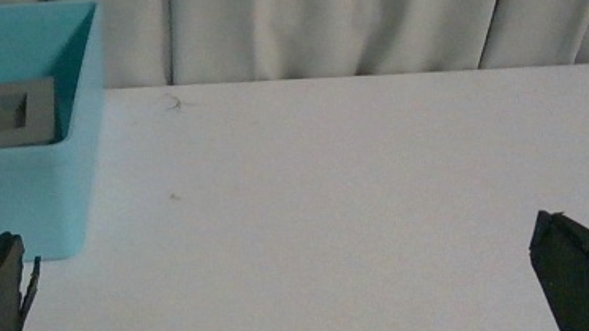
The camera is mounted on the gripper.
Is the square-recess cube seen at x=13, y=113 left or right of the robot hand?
left

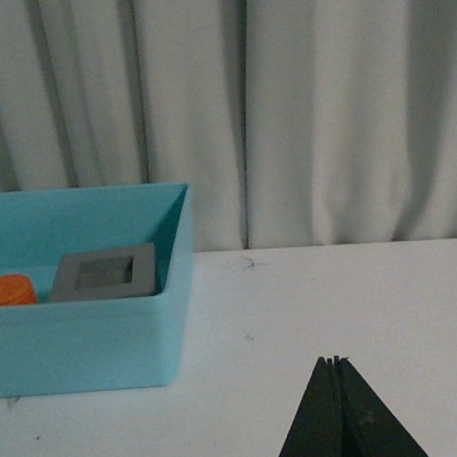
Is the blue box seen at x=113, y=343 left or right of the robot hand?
left

